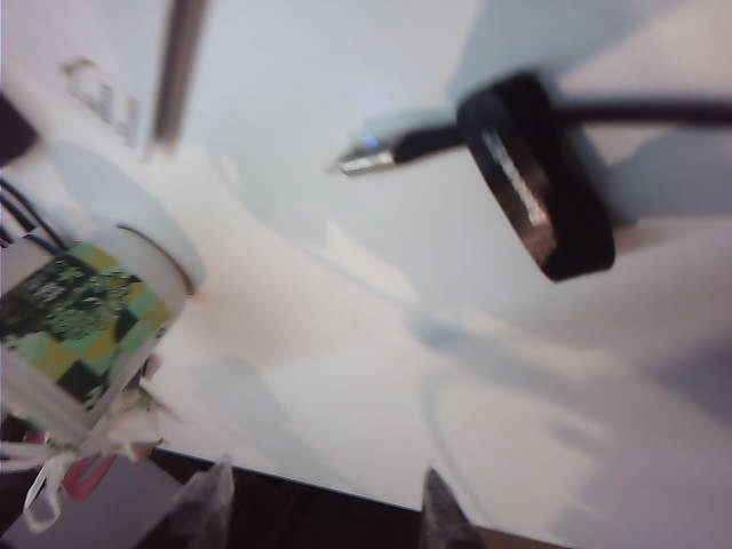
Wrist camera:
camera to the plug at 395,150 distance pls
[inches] The distance from the camera to the plug at 395,150 is 4.9 in.
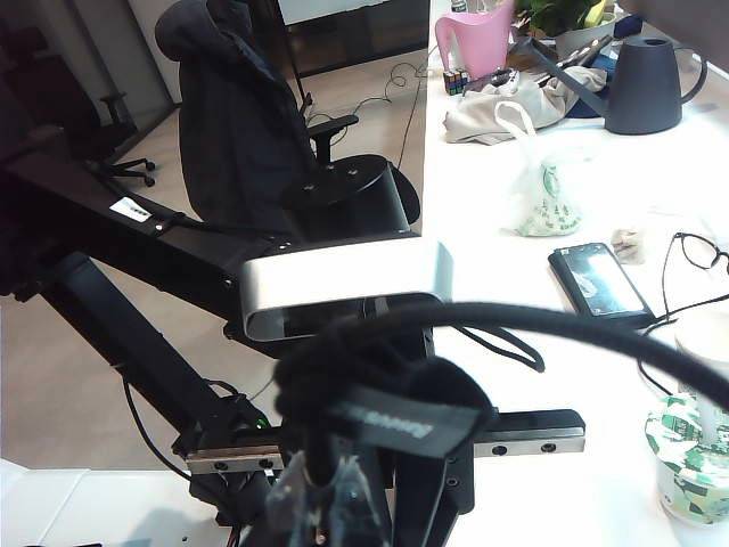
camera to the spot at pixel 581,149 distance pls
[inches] The distance from the camera to the spot at pixel 581,149 is 30.7 in.
